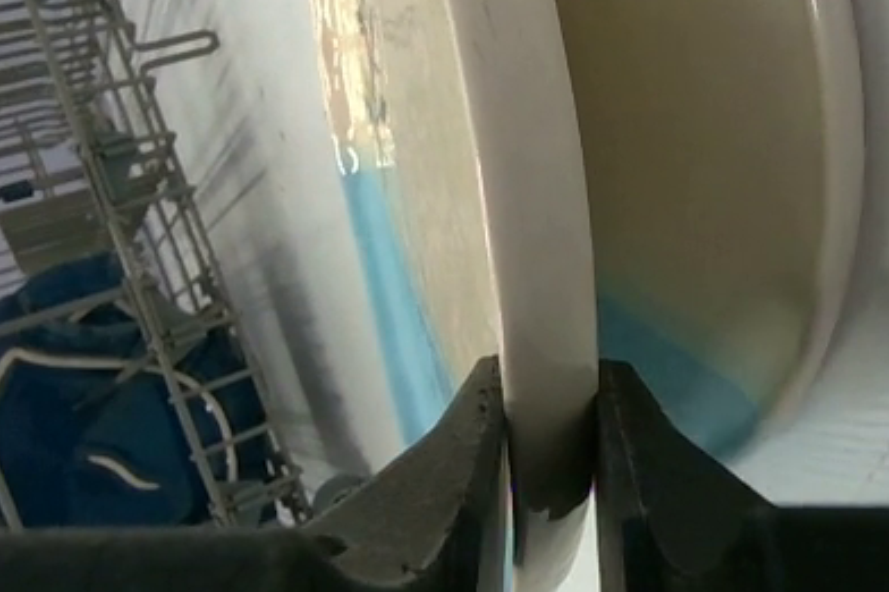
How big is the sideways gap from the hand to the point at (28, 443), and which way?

Left by 24.1 cm

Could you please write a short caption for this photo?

A dark gripper holds the rim of a pale, shiny dish near a wire rack.

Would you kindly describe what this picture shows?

A close-up shows dark gripper fingers pinching the edge of a glossy cream and light blue dish, with a wire rack and something dark blue with pale lines to the left.

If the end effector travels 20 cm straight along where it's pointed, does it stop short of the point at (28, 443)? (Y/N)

N

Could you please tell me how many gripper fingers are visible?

Two gripper fingers

